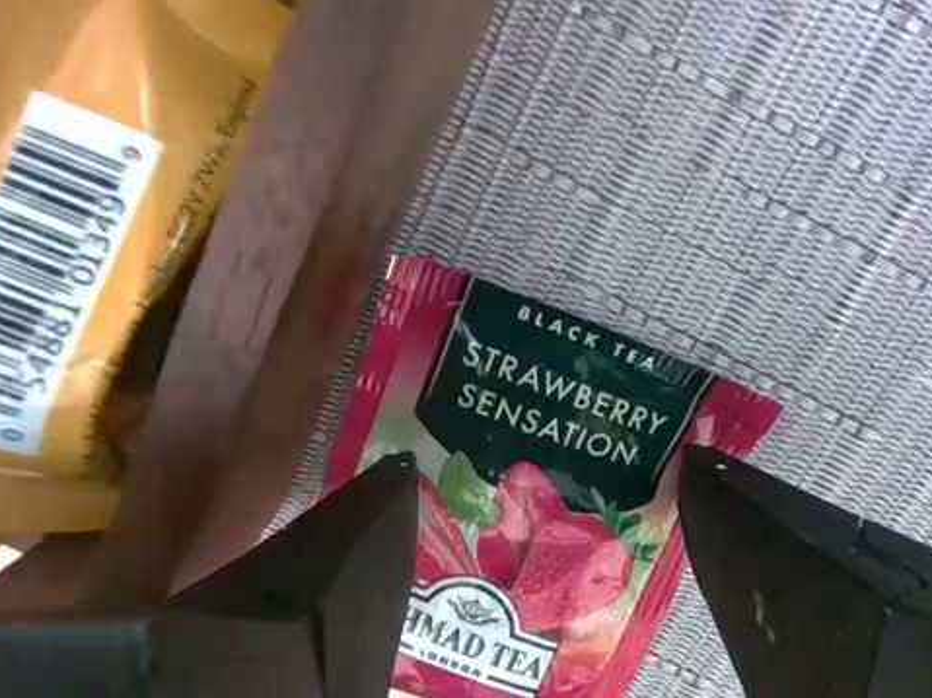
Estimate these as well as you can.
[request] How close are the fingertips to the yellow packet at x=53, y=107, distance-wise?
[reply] Distance from the claw tips to the yellow packet at x=53, y=107 is estimated at 84 mm.
